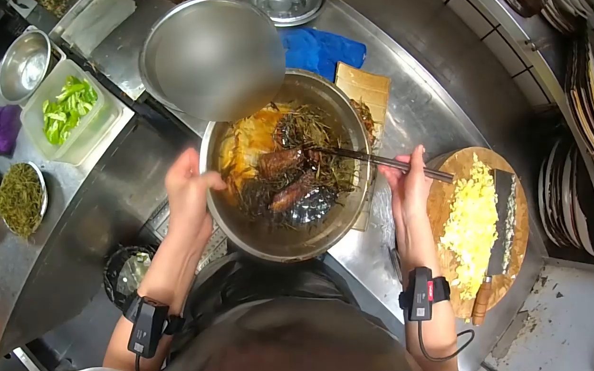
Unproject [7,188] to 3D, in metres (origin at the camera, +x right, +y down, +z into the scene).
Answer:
(-0.637, -0.011, 0.411)

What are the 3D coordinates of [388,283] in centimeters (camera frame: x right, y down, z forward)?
(21.8, 22.0, 62.8)

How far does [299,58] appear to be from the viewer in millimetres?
579

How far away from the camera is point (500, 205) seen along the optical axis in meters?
0.535

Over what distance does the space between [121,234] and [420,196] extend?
1.031 meters

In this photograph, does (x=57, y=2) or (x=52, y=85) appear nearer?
(x=52, y=85)

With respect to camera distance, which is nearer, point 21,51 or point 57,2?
point 21,51

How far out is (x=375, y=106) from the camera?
0.607 metres

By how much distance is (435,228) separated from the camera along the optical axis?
52.0 cm

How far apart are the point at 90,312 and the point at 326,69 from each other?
1.623m

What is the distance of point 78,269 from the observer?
0.894 m

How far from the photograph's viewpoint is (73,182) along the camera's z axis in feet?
1.716

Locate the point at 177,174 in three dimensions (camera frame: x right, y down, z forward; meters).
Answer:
(-0.142, -0.014, 0.329)

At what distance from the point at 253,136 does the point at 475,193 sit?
0.446 meters

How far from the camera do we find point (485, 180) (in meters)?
0.528

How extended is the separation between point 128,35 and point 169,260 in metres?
0.617

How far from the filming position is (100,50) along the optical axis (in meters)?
0.572

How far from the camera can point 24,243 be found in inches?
18.85

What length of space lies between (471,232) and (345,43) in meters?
0.481

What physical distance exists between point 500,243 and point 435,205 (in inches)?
7.93
